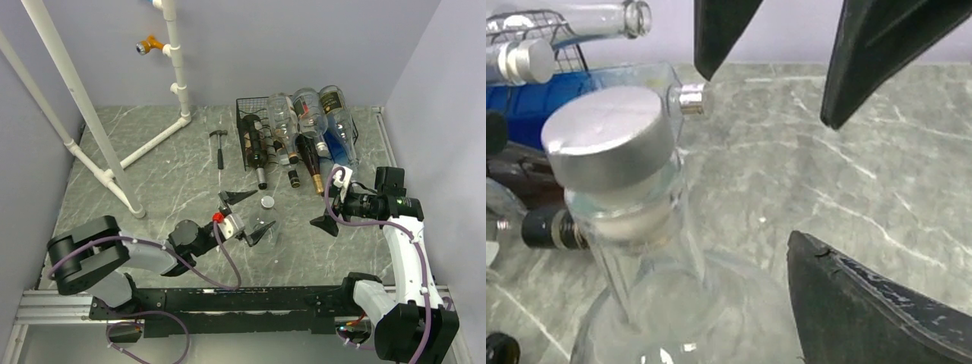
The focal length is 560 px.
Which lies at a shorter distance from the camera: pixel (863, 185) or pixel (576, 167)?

pixel (576, 167)

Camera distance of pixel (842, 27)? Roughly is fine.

~23 centimeters

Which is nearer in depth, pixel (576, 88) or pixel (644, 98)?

pixel (644, 98)

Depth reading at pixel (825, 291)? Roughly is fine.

~12 centimeters

